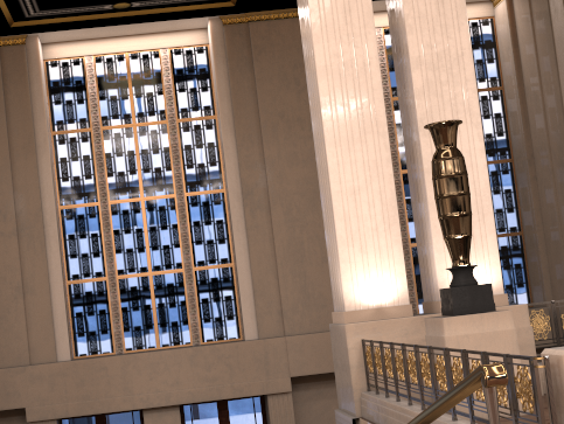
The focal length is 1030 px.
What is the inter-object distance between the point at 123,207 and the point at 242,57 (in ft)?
11.0

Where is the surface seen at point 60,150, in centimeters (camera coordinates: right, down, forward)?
(-395, -110, 1812)

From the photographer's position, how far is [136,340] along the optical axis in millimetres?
17942

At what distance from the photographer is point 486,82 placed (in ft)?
63.0

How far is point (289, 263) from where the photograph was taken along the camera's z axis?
58.2 ft

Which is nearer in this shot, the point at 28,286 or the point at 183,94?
the point at 28,286

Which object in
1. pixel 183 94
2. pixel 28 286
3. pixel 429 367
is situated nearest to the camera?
pixel 429 367

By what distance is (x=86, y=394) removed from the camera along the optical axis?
55.1 ft

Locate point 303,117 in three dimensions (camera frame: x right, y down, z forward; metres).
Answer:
(0.35, -1.64, 18.05)

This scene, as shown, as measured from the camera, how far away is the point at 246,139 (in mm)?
17915

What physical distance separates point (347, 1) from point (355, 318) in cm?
344

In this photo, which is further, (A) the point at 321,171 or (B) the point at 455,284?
(A) the point at 321,171

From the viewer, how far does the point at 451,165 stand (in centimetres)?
985

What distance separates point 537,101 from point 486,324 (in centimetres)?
931

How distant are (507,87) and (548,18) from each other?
1962 millimetres

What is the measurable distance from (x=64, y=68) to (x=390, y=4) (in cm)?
816

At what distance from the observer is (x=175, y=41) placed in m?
18.5

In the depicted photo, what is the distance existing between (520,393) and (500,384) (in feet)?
1.99

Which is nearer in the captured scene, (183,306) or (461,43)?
(461,43)

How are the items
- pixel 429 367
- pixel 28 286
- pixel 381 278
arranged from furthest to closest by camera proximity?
pixel 28 286, pixel 381 278, pixel 429 367

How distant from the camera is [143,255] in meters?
18.1

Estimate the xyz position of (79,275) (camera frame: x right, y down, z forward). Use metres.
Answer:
(-3.57, 1.11, 17.94)

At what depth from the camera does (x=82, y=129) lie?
1820 centimetres
